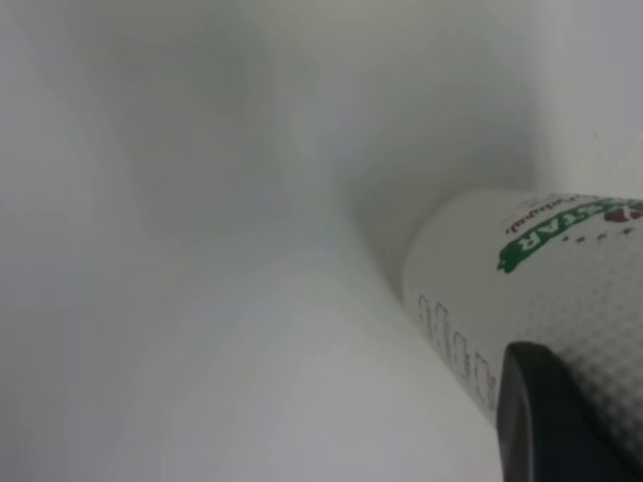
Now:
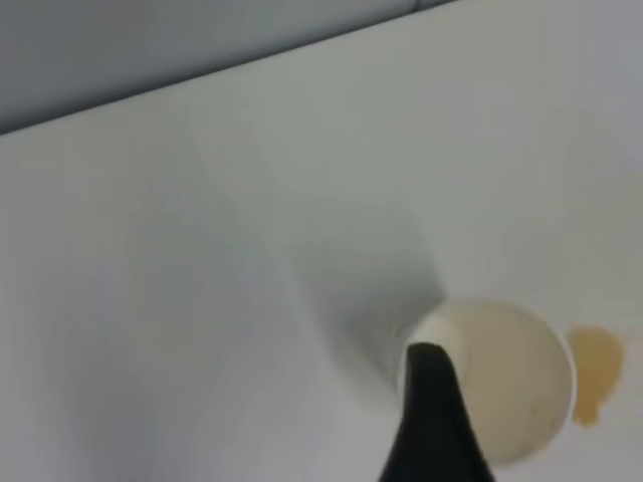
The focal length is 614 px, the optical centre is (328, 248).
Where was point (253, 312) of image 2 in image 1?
[169, 120]
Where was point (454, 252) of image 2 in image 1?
[551, 46]
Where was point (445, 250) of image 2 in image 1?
[536, 40]
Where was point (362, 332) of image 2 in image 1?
[371, 178]
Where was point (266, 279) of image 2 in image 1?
[199, 55]
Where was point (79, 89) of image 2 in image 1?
out of view
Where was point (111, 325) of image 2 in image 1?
out of view
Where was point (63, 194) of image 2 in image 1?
out of view
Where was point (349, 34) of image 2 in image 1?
out of view
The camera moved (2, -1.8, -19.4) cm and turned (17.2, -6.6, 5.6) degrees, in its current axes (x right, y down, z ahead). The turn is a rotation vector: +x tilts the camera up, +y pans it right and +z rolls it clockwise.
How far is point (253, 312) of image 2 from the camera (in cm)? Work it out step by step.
Match in image 1: (169, 120)
Lens distortion: small
Without the rotation = (169, 120) rotated by (-17.2, 6.6, -5.6) degrees = (242, 319)
Disparity in x = 242 − 253 = -11 px
Pixels from centre = 242 − 328 = -86 px
Depth = (focal length × move right − pixels from centre × move ahead) ÷ disparity = (614 × 2 − (-86) × (-19.4)) ÷ (-11) = (1228 − 1668.4) ÷ (-11) = -440.4 ÷ (-11) = 40.0 cm
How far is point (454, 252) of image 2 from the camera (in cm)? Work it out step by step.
Match in image 1: (551, 46)
Lens distortion: small
Without the rotation = (551, 46) rotated by (-17.2, 6.6, -5.6) degrees = (608, 209)
Disparity in x = 608 − 454 = 154 px
Pixels from centre = 608 − 328 = 280 px
Depth = (focal length × move right − pixels from centre × move ahead) ÷ disparity = (614 × 2 − 280 × (-19.4)) ÷ 154 = (1228 − (-5432)) ÷ 154 = 6660 ÷ 154 = 43.2 cm
